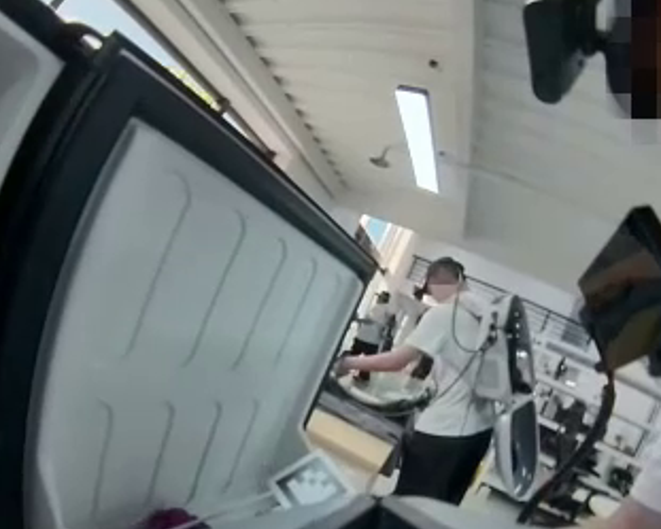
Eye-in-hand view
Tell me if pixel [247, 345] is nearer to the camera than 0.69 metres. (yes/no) Yes
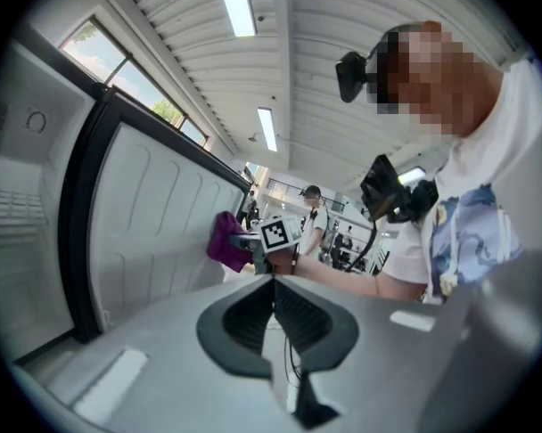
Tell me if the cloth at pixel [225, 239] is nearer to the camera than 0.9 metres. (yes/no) Yes
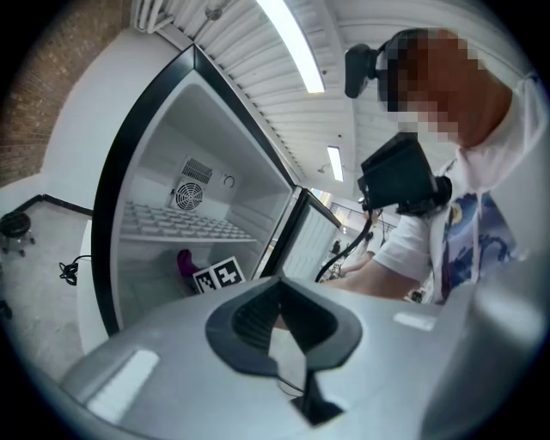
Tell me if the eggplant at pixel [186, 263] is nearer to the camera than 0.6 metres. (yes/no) Yes
